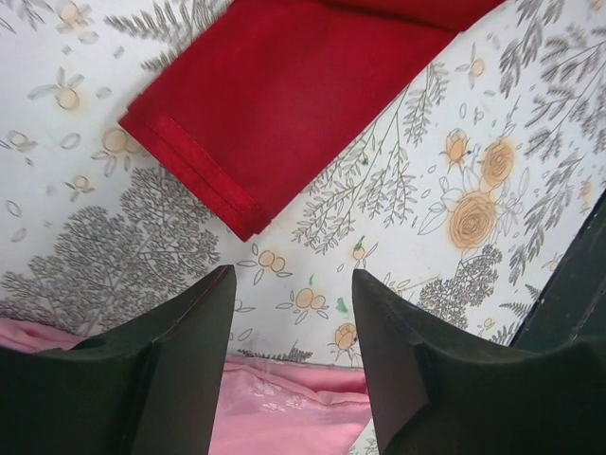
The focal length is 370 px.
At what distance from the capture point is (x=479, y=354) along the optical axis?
65 millimetres

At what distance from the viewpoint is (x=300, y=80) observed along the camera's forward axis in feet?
0.564

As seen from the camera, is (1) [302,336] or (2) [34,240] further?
(1) [302,336]

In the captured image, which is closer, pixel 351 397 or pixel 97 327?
pixel 97 327

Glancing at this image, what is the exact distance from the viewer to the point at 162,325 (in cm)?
8.5

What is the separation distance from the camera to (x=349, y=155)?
0.209 meters

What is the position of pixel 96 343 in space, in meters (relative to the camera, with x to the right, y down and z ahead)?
(-0.039, 0.022, 0.072)

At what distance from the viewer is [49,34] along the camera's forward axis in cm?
14.8

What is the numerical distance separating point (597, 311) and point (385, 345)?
354mm

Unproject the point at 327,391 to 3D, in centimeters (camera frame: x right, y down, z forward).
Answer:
(1.9, 9.8, 22.7)

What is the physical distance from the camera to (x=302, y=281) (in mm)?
221

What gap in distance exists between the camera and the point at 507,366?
1.64 inches

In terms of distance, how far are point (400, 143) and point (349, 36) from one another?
0.225 feet

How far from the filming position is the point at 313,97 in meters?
0.175

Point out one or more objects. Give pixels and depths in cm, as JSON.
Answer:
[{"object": "pink mat", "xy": [283, 407], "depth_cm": 21.6}]

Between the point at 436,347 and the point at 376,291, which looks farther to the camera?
the point at 376,291

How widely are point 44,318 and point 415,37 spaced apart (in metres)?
0.230

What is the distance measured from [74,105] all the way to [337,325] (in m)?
0.186
